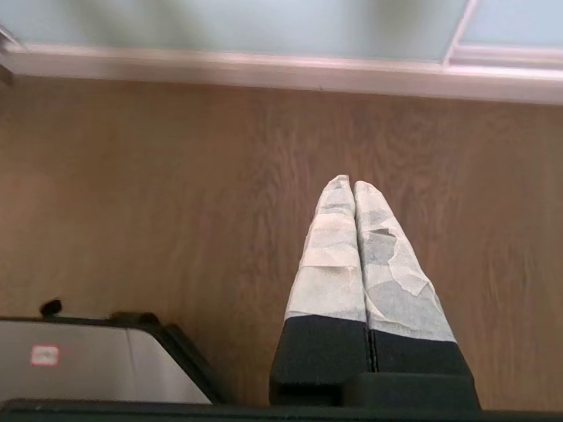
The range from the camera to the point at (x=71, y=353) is 45.4 centimetres.
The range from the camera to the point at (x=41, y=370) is 45.5 centimetres.
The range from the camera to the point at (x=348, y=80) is 73.5 centimetres.
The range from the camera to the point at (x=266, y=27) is 64.0 centimetres.
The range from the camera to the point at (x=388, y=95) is 75.1 centimetres.
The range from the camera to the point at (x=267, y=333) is 67.8 centimetres.
